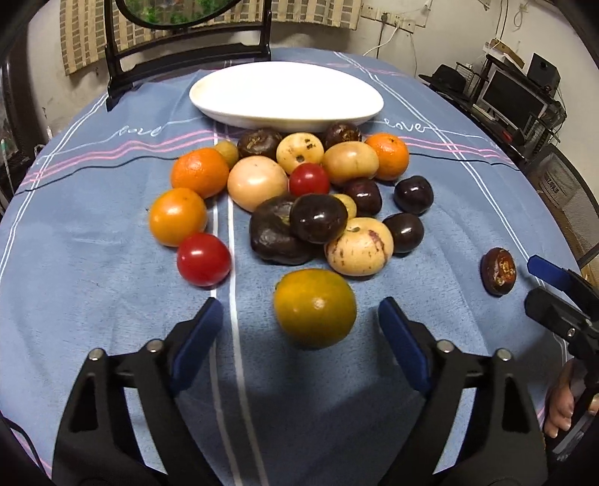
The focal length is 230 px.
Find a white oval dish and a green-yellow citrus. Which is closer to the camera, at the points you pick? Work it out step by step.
White oval dish: at (286, 94), depth ~ 29.0 cm
Green-yellow citrus: at (315, 308), depth ~ 9.6 cm
Compare the depths: 9.6 < 29.0
Closer: green-yellow citrus
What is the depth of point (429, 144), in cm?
25.6
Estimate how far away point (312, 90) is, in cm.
30.8
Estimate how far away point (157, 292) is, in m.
0.12
